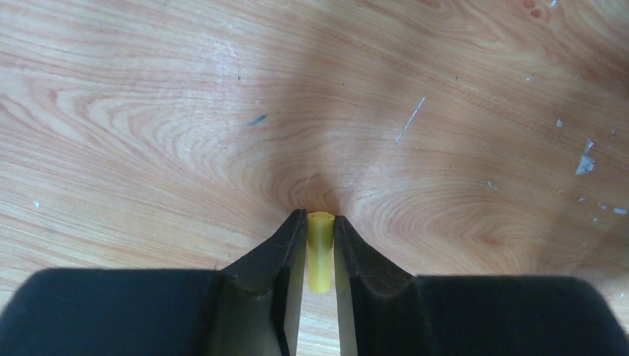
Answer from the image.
[request] How much extra depth does the spot at (607, 77) have over the spot at (228, 39)? No need to be exact. Don't use digits.
[reply] two centimetres
[request] Along the viewing direction, how far away is the spot at (185, 302)? No need to be exact. Don't use digits.
[reply] three centimetres
[request] Please estimate how far the spot at (228, 39) lies from the spot at (489, 142). No need to be exact. Don't use digits.
[reply] twelve centimetres
[request] Which object lies further away from the lens, the spot at (398, 162) or the spot at (422, 265)?
[reply] the spot at (422, 265)
[request] what is distance of the spot at (432, 239) to the camera
No need to be exact. Don't use digits.
[reply] sixteen centimetres
[request] Depth reading at the spot at (489, 142)? No need to be exact. Don't use digits.
[reply] fourteen centimetres
